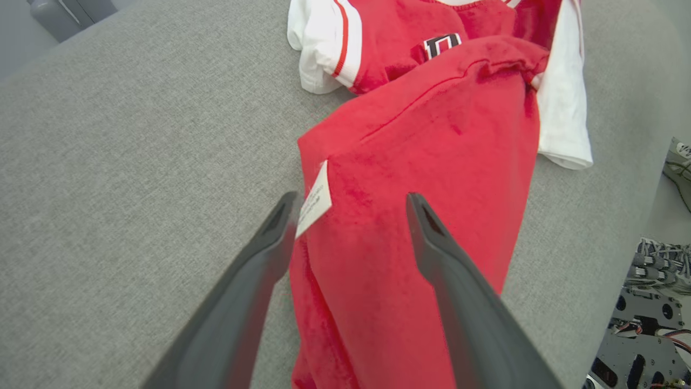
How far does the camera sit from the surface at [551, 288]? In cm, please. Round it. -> 18 centimetres
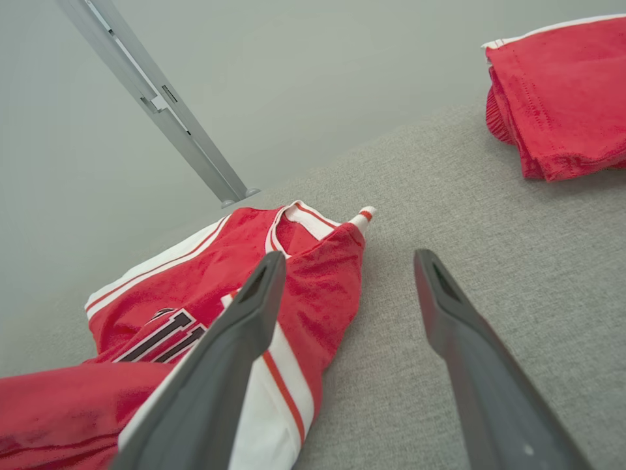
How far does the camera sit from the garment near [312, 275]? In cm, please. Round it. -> 18 centimetres
